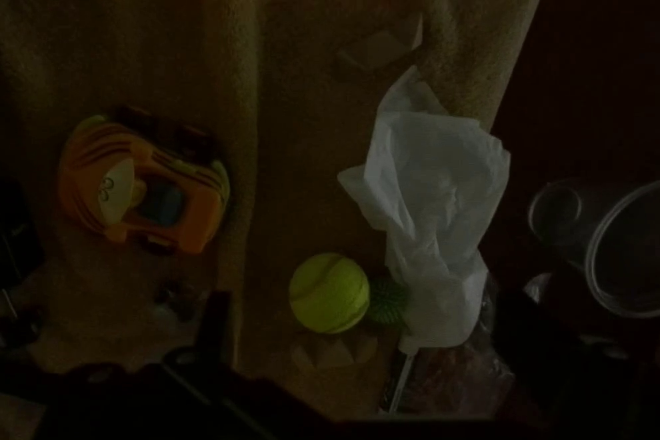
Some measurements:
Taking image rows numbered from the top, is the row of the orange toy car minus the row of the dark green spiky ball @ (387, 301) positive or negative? Negative.
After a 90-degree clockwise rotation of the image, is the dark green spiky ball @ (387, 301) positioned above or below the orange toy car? Below.
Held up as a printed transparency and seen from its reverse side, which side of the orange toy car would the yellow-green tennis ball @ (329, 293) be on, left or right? Left.
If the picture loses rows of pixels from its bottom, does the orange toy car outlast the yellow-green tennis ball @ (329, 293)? Yes.
